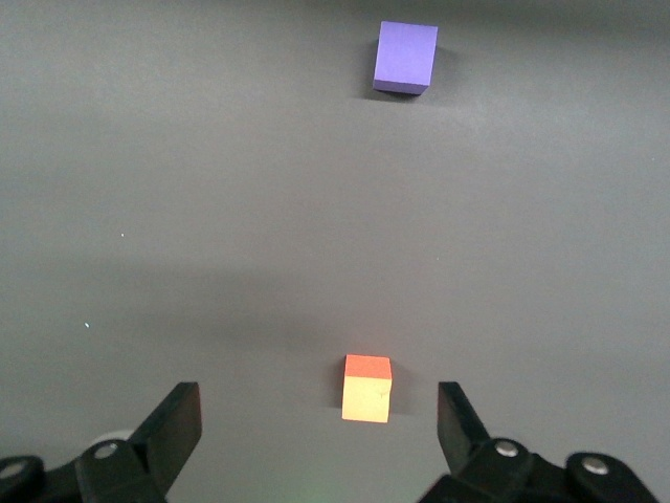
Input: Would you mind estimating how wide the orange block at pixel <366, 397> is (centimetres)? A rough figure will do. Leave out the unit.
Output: 6
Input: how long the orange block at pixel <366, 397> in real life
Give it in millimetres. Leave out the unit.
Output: 83
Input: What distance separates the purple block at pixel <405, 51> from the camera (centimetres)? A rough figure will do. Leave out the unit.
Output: 43
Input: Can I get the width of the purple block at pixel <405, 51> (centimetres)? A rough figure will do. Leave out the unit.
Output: 6
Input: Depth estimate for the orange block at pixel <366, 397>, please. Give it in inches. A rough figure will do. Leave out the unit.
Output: 20
